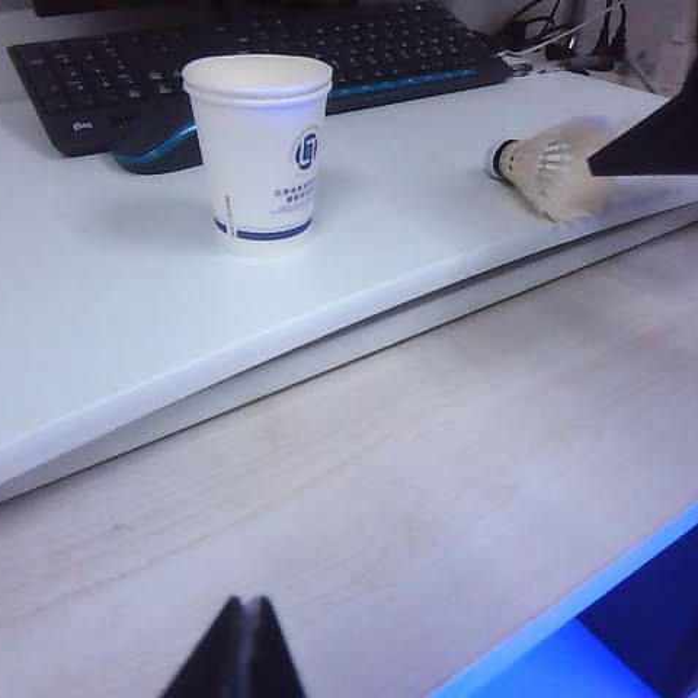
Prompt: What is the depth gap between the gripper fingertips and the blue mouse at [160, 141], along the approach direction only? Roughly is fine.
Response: 384 millimetres.

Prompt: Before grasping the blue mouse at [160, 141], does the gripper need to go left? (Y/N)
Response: Y.

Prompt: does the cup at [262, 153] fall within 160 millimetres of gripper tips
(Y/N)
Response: N.

